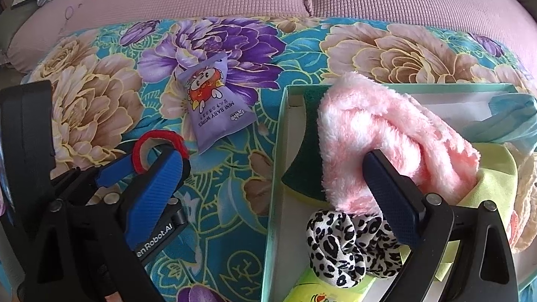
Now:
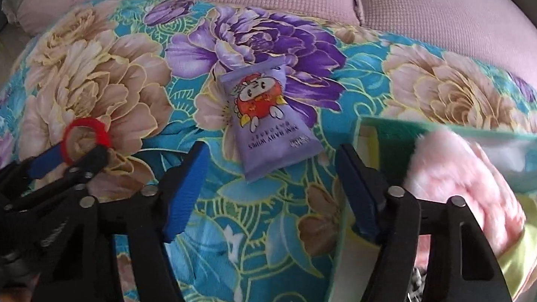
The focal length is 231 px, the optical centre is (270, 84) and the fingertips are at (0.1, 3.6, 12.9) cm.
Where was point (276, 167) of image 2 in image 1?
[220, 138]
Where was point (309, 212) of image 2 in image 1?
[253, 175]
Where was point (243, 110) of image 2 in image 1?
[193, 97]
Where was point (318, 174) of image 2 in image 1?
[259, 142]
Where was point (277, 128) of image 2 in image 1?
[217, 106]
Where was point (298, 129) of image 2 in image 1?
[234, 104]
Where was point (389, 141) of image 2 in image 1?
[314, 104]
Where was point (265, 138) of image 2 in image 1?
[209, 115]
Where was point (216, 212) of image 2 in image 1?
[177, 182]
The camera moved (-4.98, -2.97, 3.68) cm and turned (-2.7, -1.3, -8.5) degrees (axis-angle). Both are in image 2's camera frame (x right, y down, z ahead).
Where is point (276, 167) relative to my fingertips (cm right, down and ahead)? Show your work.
In image 1: (220, 138)
Lens distortion: small
Without the rotation = (220, 138) rotated by (2.7, 1.3, 8.5) degrees = (219, 119)
Shift in x = 219 - 276 = -57 px
Pixels from centre = 219 - 270 = -51 px
Depth = (focal length * move right - pixels from centre * move ahead) / shift = (231 * (-4.98) - (-51) * 3.68) / (-57) = (-1150.38 - (-187.68)) / (-57) = -962.7 / (-57) = 16.9 cm
Right of the camera ~ 0.5 cm
Down from the camera ~ 6.4 cm
Offset = (right, down, depth) - fingertips = (0.5, 6.4, 16.9) - (0.1, 3.6, 12.9) = (0.4, 2.8, 4.0) cm
If I closed now, would that point be between the fingertips? no
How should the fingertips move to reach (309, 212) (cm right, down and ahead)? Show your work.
In image 1: (253, 175)
Lens distortion: too large to triangulate
Depth ~ 15.1 cm
Right of the camera ~ 2.9 cm
Down from the camera ~ 9.5 cm
Offset = (right, down, depth) - fingertips = (2.9, 9.5, 15.1) - (0.1, 3.6, 12.9) = (2.8, 5.9, 2.2) cm
If I closed now, would that point be between the fingertips? no
